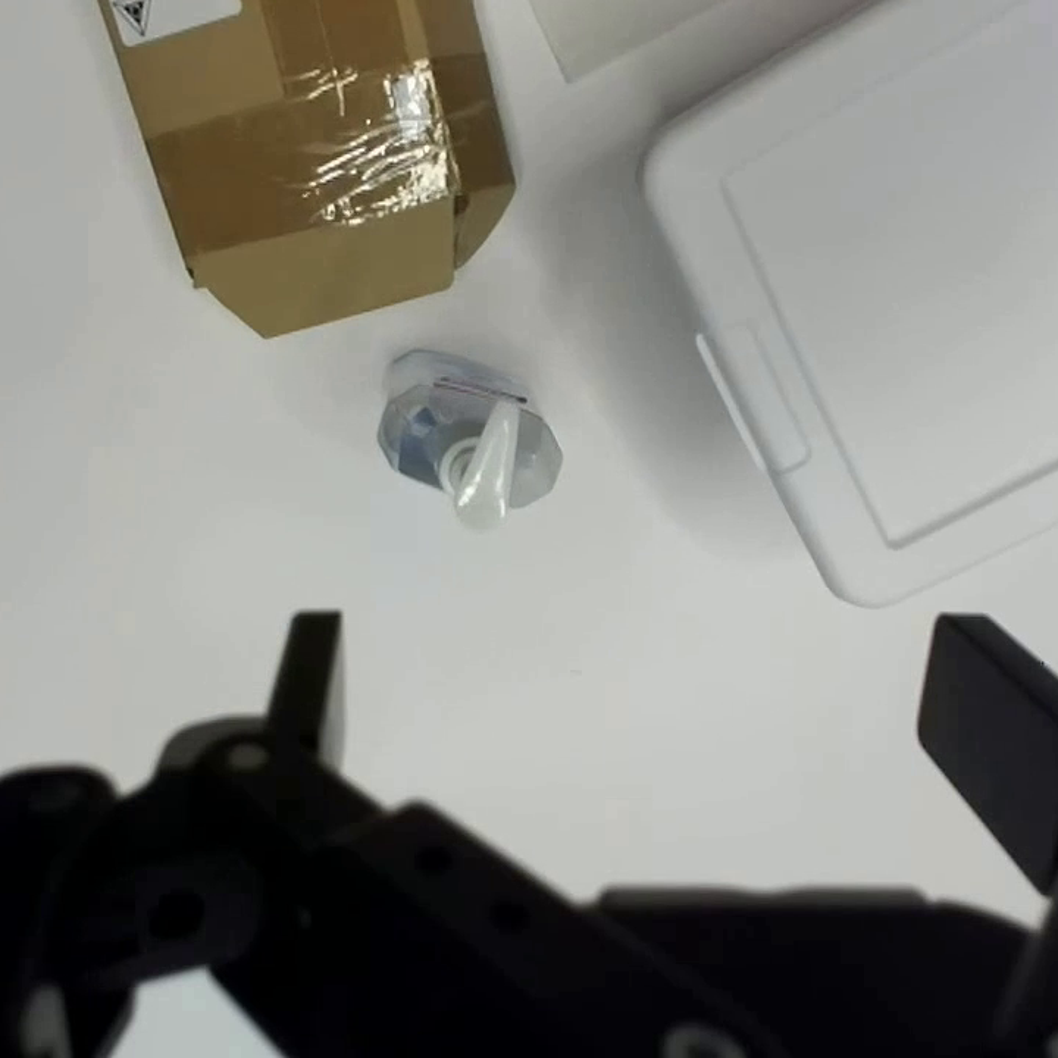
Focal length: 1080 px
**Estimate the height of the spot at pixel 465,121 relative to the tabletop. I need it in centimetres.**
5.2 centimetres

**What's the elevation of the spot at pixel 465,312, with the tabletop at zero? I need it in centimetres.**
0.0 centimetres

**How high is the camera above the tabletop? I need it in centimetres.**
51.2 centimetres

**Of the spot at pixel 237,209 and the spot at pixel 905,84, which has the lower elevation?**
the spot at pixel 237,209

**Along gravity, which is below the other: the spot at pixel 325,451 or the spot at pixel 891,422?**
the spot at pixel 325,451

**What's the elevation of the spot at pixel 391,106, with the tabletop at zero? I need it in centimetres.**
6.0 centimetres

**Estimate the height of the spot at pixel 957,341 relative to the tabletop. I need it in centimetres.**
12.4 centimetres

